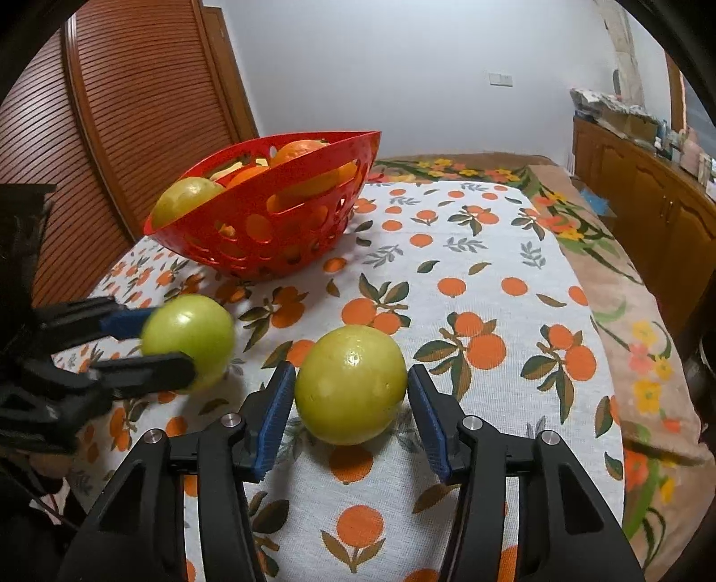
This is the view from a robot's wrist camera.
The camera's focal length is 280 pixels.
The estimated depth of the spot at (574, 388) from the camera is 11.3cm.
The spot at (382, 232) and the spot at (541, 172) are 117.8cm apart.
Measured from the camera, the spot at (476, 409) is 12.5cm away.
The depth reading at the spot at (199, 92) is 83.5cm.
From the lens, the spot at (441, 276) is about 20.2cm away.
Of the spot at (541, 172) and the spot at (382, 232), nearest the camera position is the spot at (382, 232).
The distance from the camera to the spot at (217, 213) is 13.9cm.
